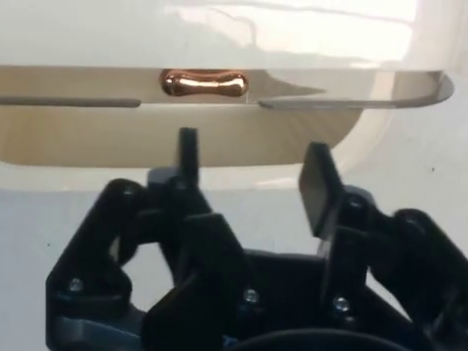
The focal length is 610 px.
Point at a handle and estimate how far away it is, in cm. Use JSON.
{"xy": [205, 82], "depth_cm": 31.8}
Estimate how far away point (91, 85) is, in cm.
31.3
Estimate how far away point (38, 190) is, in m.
0.46
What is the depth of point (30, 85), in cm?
30.8
